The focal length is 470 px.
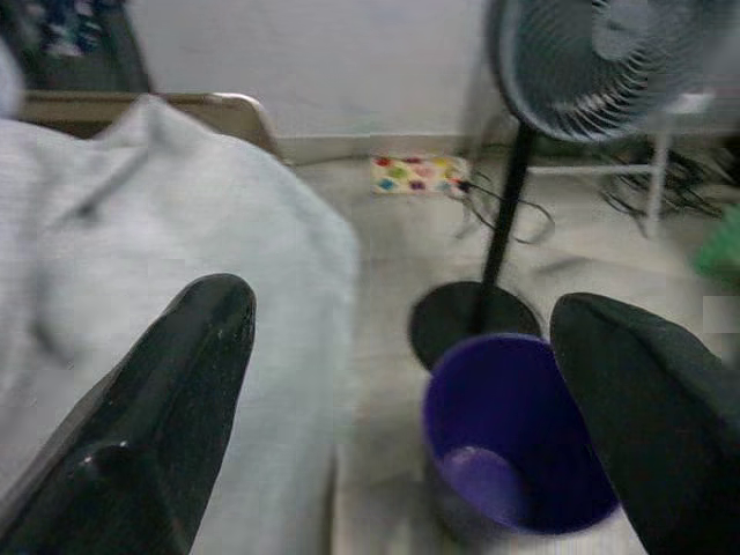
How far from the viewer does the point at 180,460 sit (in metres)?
0.066

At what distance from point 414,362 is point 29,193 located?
837mm

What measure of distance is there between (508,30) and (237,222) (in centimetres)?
41.7

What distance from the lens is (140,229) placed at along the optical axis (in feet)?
0.568

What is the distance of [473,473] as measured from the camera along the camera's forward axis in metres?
0.829

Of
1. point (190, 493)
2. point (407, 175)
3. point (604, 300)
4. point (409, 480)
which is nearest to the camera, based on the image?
point (190, 493)

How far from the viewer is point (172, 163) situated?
0.666 feet

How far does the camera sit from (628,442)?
0.250ft

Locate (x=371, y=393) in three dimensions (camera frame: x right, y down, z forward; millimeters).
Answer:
(-5, 222, 915)

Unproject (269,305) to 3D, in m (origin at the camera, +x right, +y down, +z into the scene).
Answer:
(-0.042, 0.011, 0.192)

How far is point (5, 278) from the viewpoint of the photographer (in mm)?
142

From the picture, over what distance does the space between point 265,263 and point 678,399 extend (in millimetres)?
161

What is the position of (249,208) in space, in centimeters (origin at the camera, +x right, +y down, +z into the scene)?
(-5.4, -3.1, 20.4)

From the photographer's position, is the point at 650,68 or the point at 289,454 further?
the point at 650,68

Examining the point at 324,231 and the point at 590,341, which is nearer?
the point at 590,341

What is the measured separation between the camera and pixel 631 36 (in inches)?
19.23

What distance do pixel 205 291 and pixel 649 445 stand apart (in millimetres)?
79

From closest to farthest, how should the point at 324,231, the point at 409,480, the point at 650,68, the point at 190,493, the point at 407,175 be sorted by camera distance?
the point at 190,493 → the point at 324,231 → the point at 650,68 → the point at 409,480 → the point at 407,175

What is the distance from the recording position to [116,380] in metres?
0.064

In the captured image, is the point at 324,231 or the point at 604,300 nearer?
the point at 604,300

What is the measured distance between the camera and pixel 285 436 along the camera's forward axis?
0.593 feet

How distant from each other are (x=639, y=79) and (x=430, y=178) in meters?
0.856

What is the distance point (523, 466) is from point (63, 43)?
0.988 m
